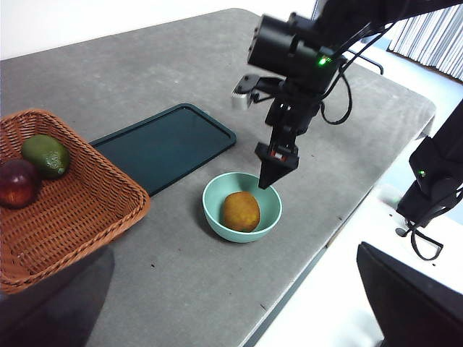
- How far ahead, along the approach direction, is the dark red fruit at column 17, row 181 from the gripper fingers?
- 30.1 centimetres.
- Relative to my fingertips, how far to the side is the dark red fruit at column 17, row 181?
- 29.3 centimetres to the left.
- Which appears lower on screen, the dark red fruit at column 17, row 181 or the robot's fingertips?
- The robot's fingertips.
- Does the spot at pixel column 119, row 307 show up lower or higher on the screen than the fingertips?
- Lower.
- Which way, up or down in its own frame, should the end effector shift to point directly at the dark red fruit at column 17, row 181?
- Down.
